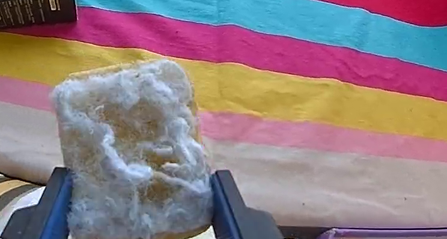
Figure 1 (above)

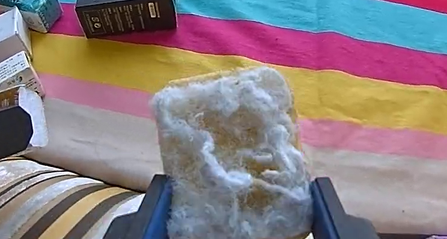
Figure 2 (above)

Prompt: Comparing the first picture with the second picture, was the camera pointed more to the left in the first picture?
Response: No

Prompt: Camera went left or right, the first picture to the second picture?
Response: Left

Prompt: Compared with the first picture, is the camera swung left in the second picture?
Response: Yes

